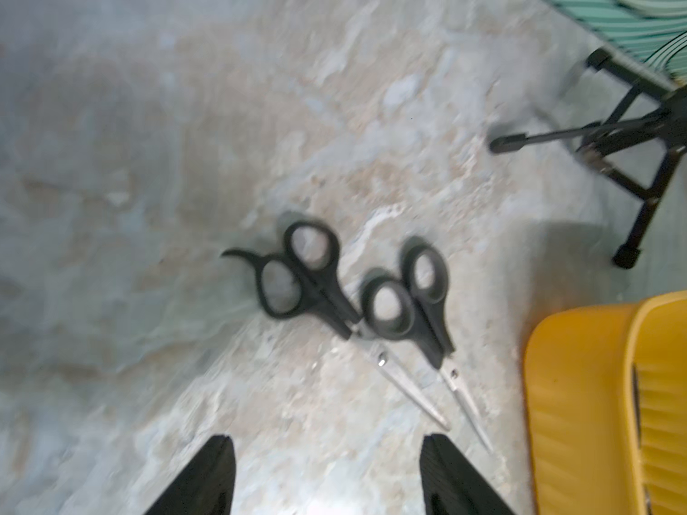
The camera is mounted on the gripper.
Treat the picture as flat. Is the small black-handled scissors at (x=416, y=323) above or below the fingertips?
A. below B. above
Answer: B
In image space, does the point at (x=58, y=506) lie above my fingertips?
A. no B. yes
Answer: A
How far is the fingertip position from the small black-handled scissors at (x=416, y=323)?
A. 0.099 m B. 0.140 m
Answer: A
